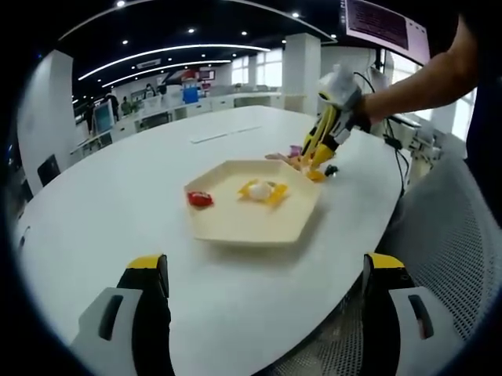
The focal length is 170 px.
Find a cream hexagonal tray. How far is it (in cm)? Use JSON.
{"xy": [235, 224], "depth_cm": 23.1}
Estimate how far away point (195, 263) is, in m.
0.18
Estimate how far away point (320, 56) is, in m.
3.20
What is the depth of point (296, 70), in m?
3.56
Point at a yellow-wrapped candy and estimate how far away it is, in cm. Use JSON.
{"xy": [263, 191], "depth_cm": 26.7}
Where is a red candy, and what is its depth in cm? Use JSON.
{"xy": [201, 198], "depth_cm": 25.3}
